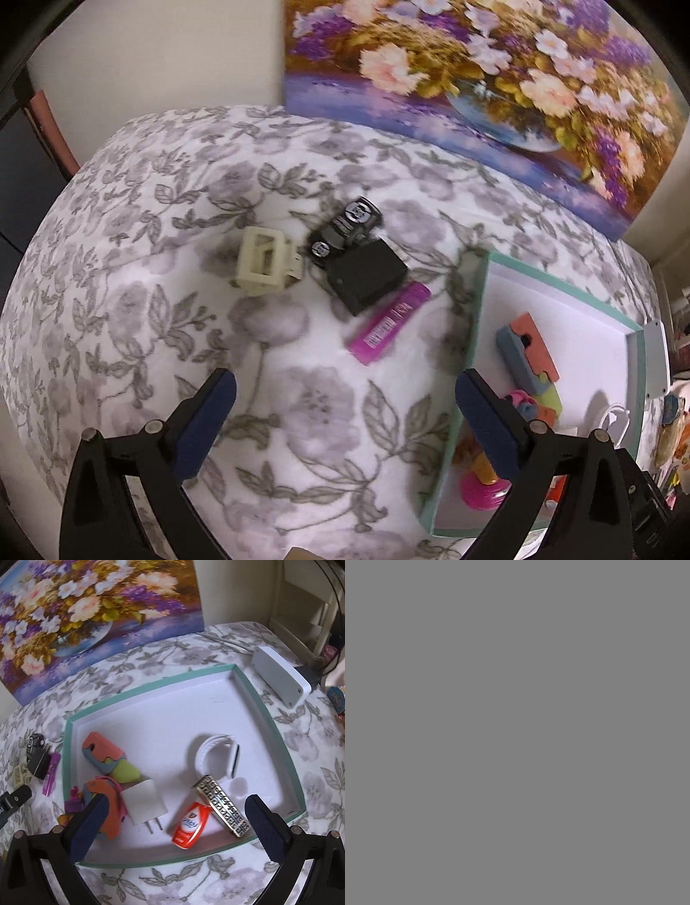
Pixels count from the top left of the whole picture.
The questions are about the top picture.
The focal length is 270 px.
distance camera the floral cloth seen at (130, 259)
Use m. About 0.226 m.
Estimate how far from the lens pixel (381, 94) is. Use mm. Roughly 274 mm.
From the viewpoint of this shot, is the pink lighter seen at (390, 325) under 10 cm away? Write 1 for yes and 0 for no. 0
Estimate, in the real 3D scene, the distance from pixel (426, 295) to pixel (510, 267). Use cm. Roughly 9.0 cm in a straight line.
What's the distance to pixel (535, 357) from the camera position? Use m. It's 0.174 m away.
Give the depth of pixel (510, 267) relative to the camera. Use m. 0.210 m or so.
